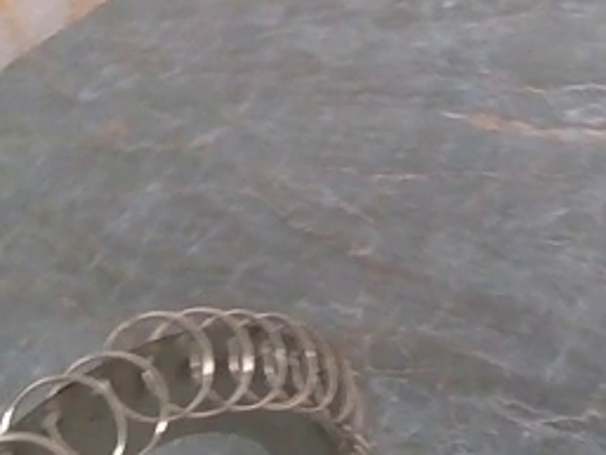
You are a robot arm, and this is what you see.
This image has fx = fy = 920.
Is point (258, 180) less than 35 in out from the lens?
yes
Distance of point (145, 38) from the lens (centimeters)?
67.0 cm
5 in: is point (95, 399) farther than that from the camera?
yes
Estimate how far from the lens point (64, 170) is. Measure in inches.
22.6 in
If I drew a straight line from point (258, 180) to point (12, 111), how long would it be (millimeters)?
239 mm
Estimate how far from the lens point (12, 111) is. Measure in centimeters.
65.4 cm
